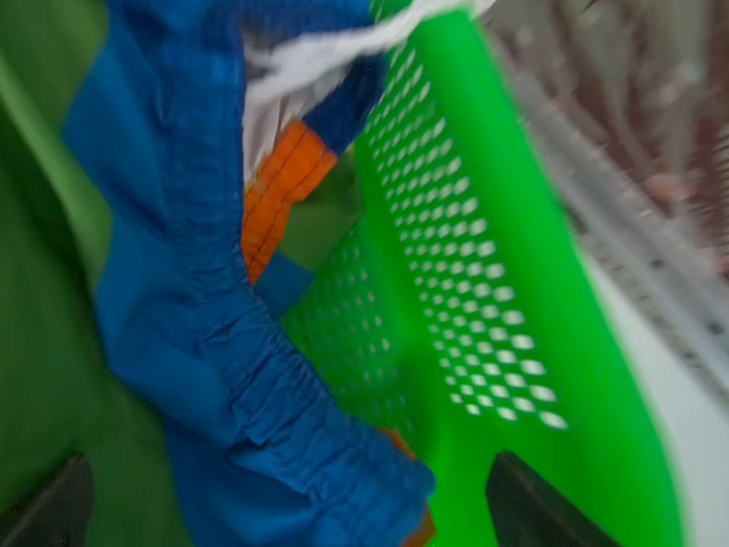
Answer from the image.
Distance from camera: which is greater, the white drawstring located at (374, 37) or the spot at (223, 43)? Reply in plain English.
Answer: Of the pair the white drawstring located at (374, 37) and the spot at (223, 43), the one farther out is the white drawstring located at (374, 37).
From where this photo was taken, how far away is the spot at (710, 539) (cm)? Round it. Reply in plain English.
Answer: Measured from the camera, the spot at (710, 539) is 21 cm away.
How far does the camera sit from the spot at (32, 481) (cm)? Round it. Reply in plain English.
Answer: The range from the camera to the spot at (32, 481) is 8 cm.
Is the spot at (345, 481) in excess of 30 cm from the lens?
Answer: no
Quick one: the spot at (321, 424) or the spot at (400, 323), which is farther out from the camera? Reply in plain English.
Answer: Of the two, the spot at (400, 323) and the spot at (321, 424), the farther is the spot at (400, 323).
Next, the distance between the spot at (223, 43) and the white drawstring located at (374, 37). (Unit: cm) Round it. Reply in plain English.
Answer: A straight line from the spot at (223, 43) to the white drawstring located at (374, 37) would be 5 cm long.
